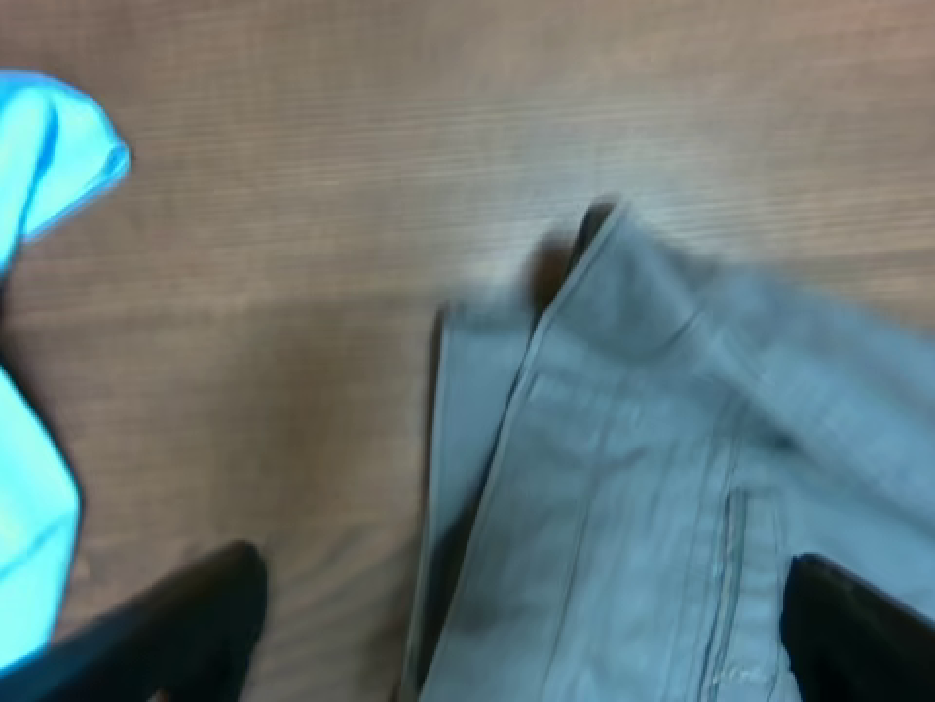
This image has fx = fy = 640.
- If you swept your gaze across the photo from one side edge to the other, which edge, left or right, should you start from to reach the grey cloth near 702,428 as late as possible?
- left
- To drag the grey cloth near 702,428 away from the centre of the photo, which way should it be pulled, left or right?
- right
